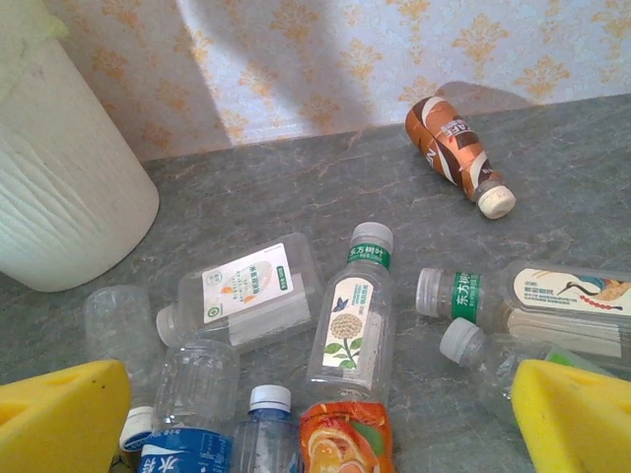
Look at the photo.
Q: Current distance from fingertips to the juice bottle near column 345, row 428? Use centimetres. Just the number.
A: 18.0
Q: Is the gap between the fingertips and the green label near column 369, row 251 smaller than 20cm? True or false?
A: false
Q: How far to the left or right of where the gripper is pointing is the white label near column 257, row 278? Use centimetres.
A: left by 5.8
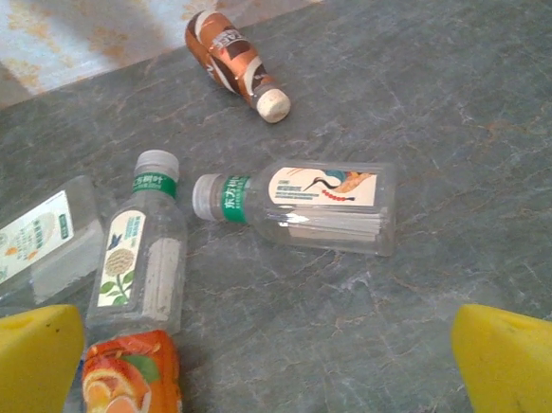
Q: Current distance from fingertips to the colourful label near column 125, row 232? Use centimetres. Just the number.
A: 22.9
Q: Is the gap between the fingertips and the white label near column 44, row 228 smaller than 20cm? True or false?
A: false
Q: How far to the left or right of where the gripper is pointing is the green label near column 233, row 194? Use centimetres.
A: left by 2.6
